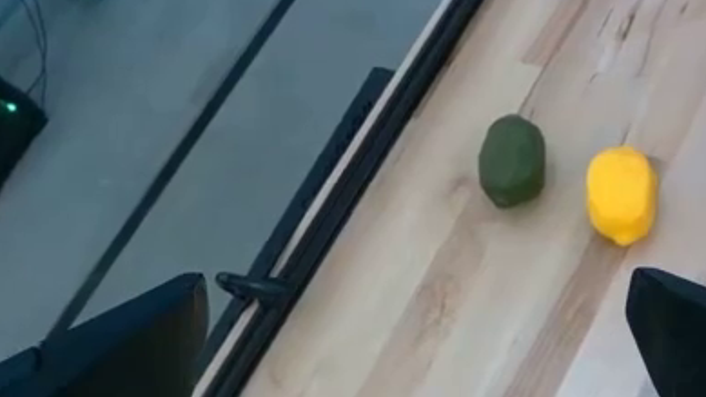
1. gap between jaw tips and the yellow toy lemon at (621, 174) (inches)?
13.3 inches
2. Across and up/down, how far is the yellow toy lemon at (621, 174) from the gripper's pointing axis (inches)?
6.5 inches to the right, 2.7 inches down
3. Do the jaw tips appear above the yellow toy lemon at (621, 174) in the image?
no
